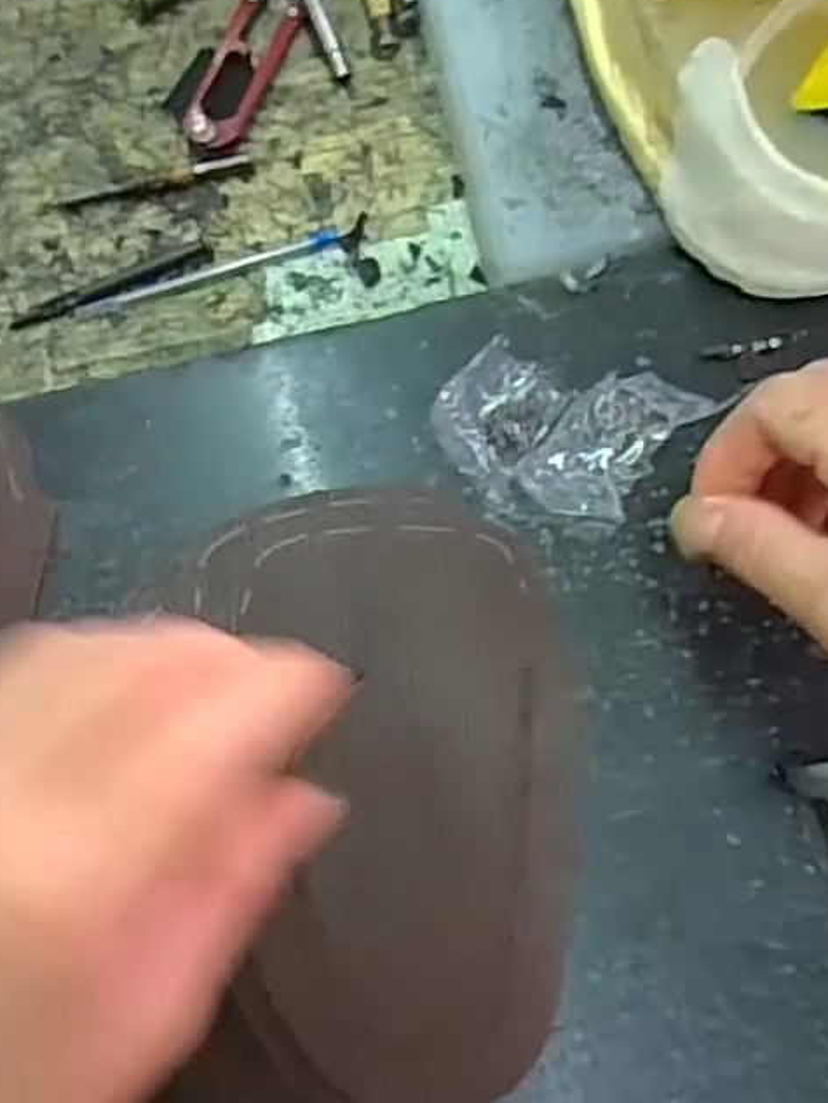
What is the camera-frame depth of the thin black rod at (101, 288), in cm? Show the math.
Edge pixels: (9, 325), (213, 249)
True size parallel to the image plane ≈ 7.9 cm
Size in the image = √((213 - 9)² + (325 - 249)²) = 218 px
Focal length ≈ 1020 px
Depth = focal length × true size / size in the image = 1020 × 7.9 / 218 = 37.0 cm
